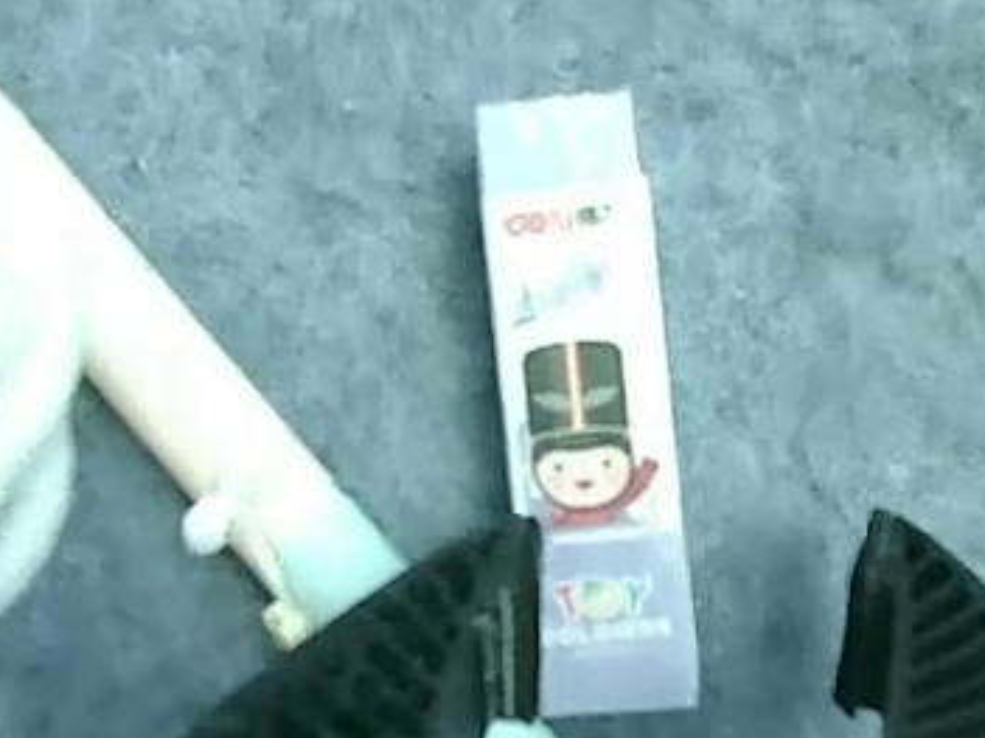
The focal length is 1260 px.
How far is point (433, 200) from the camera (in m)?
0.15
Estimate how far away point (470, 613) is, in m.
0.11
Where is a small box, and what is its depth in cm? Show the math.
Location: (562, 186)
Opposite edges: (555, 100), (618, 711)
Apparent size = sqrt((618 - 555)^2 + (711 - 100)^2) = 614 px
True size ≈ 6.6 cm
Distance from the camera = focal length * true size / apparent size = 1260 * 6.6 / 614 = 13.5 cm
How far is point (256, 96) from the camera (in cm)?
15.2
